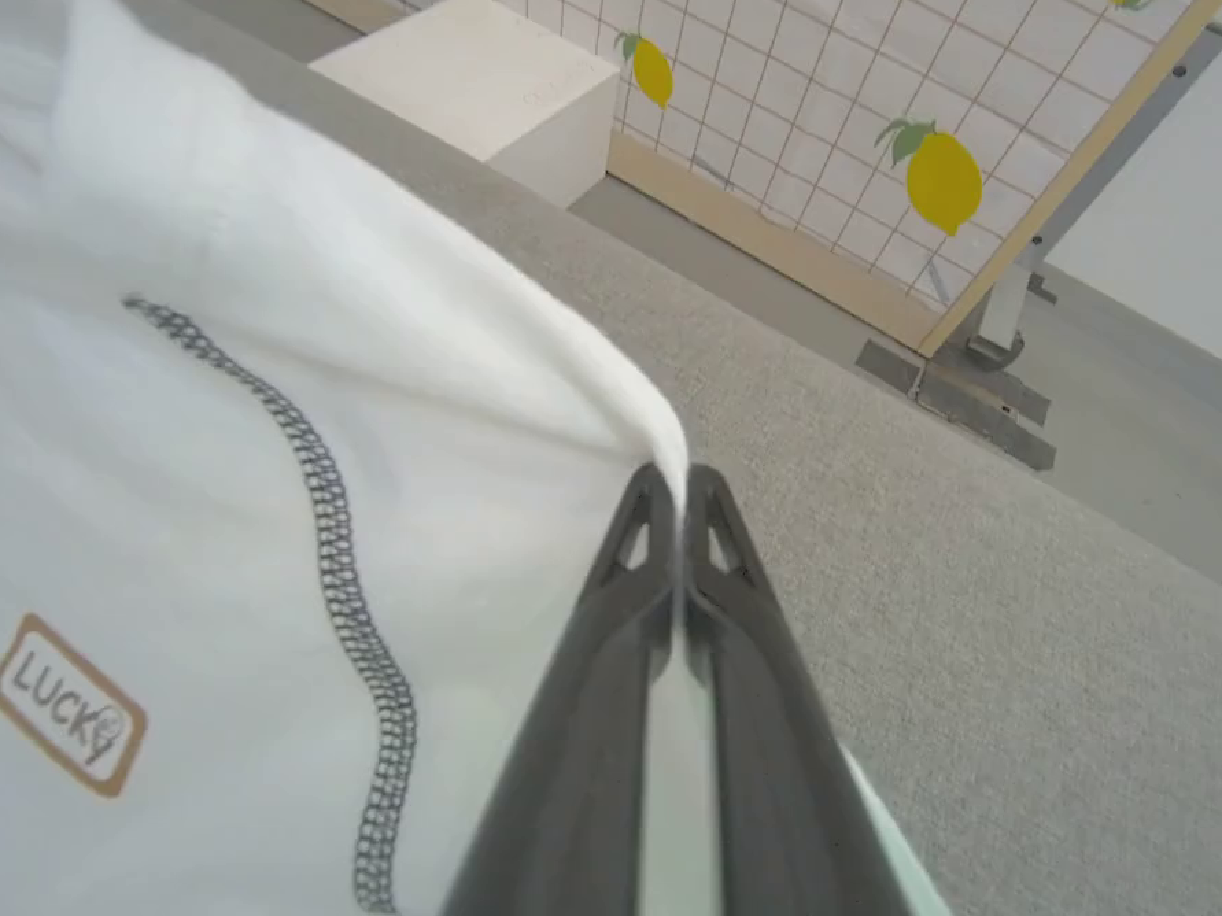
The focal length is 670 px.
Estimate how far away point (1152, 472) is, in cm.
80.8
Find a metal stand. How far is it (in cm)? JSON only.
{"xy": [1010, 327], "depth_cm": 74.9}
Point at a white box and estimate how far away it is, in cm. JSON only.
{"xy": [475, 81], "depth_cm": 69.9}
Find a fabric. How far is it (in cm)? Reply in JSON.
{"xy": [50, 477], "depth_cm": 15.6}
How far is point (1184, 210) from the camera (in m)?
0.708
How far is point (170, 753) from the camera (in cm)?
14.1
